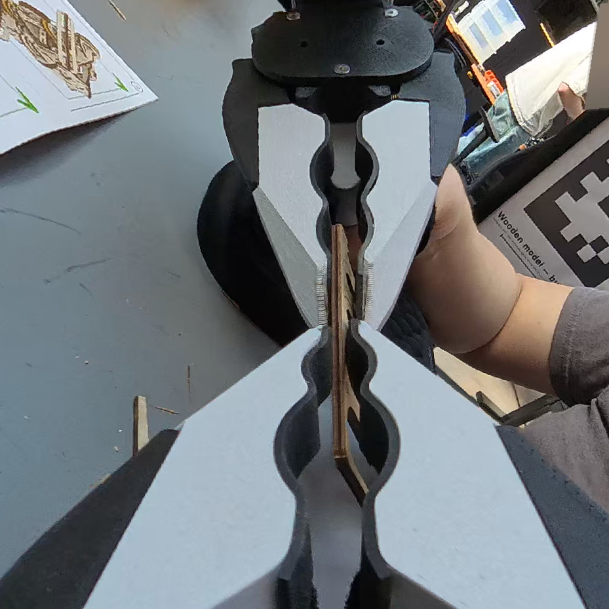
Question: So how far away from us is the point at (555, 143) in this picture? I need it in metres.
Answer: 0.699 metres

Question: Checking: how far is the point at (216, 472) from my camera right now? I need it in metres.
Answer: 0.084 metres

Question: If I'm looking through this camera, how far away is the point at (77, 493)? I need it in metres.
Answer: 0.146 metres

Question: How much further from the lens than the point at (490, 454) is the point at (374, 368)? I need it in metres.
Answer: 0.027 metres

